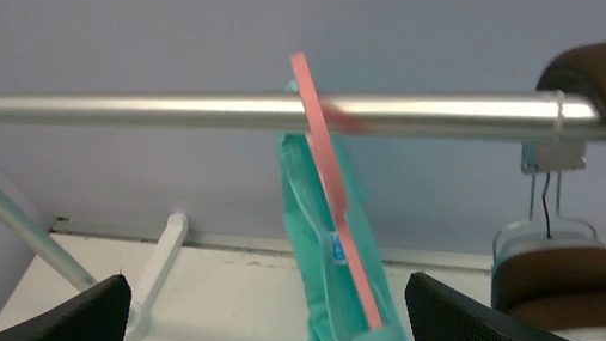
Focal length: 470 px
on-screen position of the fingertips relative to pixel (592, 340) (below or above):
above
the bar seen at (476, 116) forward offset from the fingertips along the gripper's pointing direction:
7.1 cm
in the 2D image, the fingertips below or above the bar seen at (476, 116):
below
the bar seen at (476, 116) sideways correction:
8.4 cm to the right
